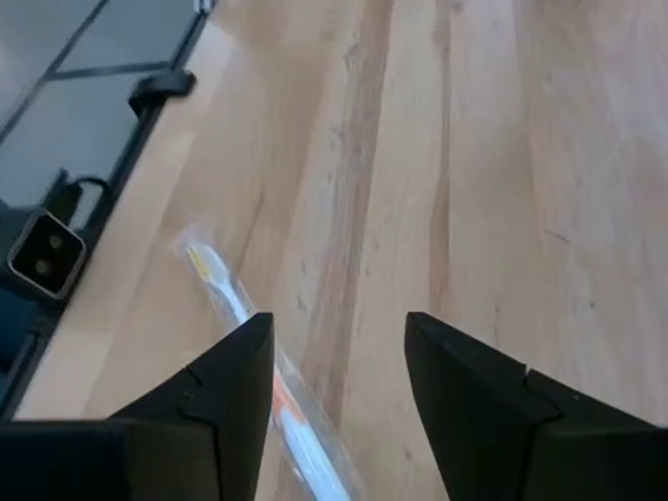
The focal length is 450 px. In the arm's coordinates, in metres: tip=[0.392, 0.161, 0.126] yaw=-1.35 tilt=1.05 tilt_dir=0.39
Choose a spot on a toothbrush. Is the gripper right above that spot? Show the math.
Toothbrush: pixel (316, 471)
Going straight down, the gripper lands at: (390, 451)
Error right in the image ≈ -0.032 m
Error up in the image ≈ -0.007 m
Image right, in the arm's axes = (cos(yaw), sin(yaw)) = (cos(-1.35), sin(-1.35)) = (0.219, -0.976)
Image up, in the arm's axes = (-sin(yaw), cos(yaw)) = (0.976, 0.219)
Move = error right * image right + error up * image up = -0.032 * (0.219, -0.976) + (-0.007) * (0.976, 0.219) = (-0.014, 0.030) m
New position = tip + move = (0.392, 0.161) + (-0.014, 0.030) = (0.378, 0.191) m
Distance to move = sqrt((-0.014)^2 + 0.030^2) = 0.033 m
Lined up (within 0.02 m)? 0.033 >= 0.02, so no
